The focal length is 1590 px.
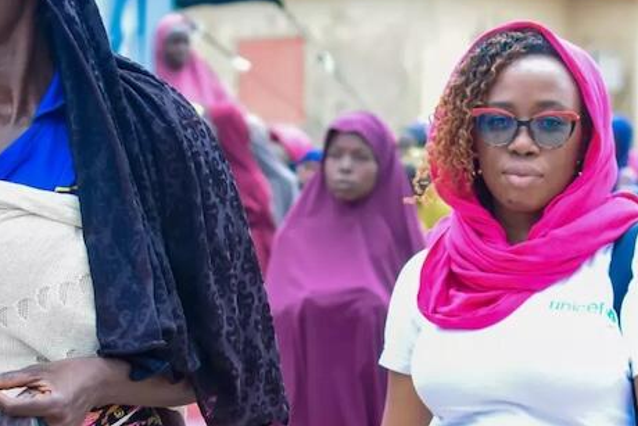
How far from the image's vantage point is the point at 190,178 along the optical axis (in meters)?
2.92

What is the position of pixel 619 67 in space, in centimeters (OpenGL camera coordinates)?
(459, 223, -2431)

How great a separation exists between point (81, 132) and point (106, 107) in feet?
0.20

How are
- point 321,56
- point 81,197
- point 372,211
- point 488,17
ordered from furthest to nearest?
point 488,17 > point 321,56 > point 372,211 > point 81,197

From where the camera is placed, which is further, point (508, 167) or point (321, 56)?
point (321, 56)

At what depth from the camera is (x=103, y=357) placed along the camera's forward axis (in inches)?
108

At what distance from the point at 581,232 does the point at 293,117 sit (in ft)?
65.1

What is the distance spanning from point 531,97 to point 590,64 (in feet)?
0.55

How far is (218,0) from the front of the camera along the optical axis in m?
12.8

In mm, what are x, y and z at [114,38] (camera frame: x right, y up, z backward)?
(-1096, 937, -8721)

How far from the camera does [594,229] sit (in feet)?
9.68

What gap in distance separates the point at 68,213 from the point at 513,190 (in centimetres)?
86

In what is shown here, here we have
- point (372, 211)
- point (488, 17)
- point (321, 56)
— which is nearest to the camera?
point (372, 211)

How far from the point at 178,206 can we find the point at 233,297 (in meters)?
0.21

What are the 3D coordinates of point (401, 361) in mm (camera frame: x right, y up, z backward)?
(164, -296, -3169)

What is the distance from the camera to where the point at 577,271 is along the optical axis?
2968 mm

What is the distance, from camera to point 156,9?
9.03 m

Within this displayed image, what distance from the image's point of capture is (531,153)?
305 centimetres

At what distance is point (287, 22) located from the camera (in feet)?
75.3

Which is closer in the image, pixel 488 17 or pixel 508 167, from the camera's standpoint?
pixel 508 167

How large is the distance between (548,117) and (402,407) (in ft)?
2.15

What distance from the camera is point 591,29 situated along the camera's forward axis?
24.9 meters

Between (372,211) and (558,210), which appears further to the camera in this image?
(372,211)
